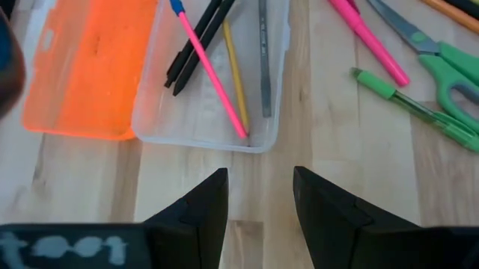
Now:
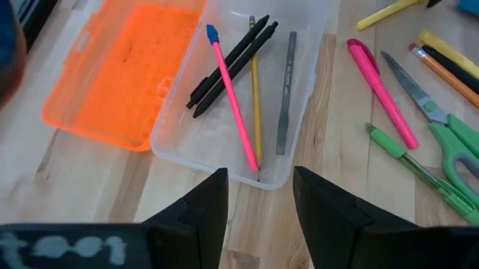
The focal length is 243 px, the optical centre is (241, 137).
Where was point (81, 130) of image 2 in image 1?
[66, 130]
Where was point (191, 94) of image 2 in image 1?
[167, 72]
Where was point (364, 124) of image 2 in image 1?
[349, 69]
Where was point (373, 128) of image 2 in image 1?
[360, 72]
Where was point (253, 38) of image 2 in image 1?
[220, 2]
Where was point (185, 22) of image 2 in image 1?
[148, 0]
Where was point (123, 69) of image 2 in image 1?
[95, 61]
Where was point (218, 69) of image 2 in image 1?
[189, 41]
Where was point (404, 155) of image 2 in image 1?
[395, 93]
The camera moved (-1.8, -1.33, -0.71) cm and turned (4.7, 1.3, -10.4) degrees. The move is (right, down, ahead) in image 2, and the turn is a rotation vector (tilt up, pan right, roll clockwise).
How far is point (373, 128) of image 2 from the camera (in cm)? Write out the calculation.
In image 1: (360, 72)
Lens distortion: small
Corrected for the turn = (360, 72) rotated by (-4.7, -1.3, 10.4) degrees = (359, 115)
Parallax in x = 359 - 373 = -14 px
Pixels from centre = 359 - 241 = 118 px
Depth = (focal length * move right - pixels from centre * move ahead) / parallax = (243 * (-1.8) - 118 * (-0.71)) / (-14) = (-437.4 - (-83.78)) / (-14) = -353.62 / (-14) = 25.3 cm
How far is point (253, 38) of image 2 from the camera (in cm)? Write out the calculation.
In image 1: (220, 2)
Lens distortion: small
Corrected for the turn = (220, 2) rotated by (-4.7, -1.3, 10.4) degrees = (237, 25)
Parallax in x = 237 - 253 = -16 px
Pixels from centre = 237 - 241 = -4 px
Depth = (focal length * move right - pixels from centre * move ahead) / parallax = (243 * (-1.8) - (-4) * (-0.71)) / (-16) = (-437.4 - 2.84) / (-16) = -440.24 / (-16) = 27.5 cm
